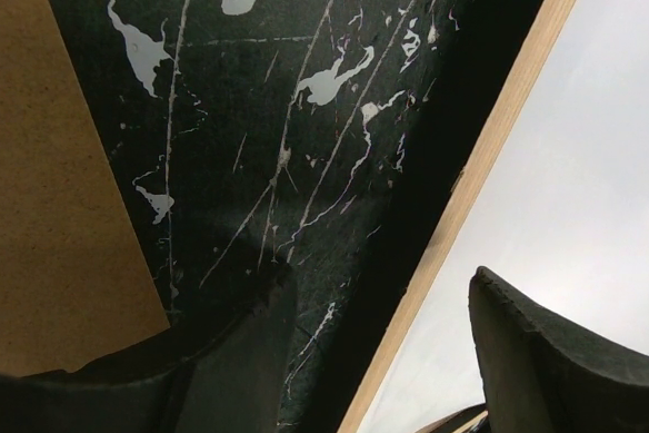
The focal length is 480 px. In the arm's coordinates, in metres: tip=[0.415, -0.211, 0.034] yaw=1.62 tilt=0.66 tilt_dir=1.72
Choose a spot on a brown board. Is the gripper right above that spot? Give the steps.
Brown board: at (41, 295)
Spot straight below the gripper: (347, 238)
Error right in the image ≈ -0.075 m
Error up in the image ≈ 0.038 m, ignoring height (the point only appears below the landing spot because of the viewpoint)
Image right, in the arm's axes = (cos(yaw), sin(yaw)) = (cos(1.62), sin(1.62)) = (-0.049, 0.999)
Image up, in the arm's axes = (-sin(yaw), cos(yaw)) = (-0.999, -0.049)
Move = error right * image right + error up * image up = -0.075 * (-0.049, 0.999) + 0.038 * (-0.999, -0.049) = (-0.034, -0.077) m
Goal = tip + move = (0.415, -0.211) + (-0.034, -0.077) = (0.381, -0.288) m
Distance to move = sqrt((-0.034)^2 + (-0.077)^2) = 0.084 m
Lined up (within 0.02 m)? 0.084 >= 0.02, so no
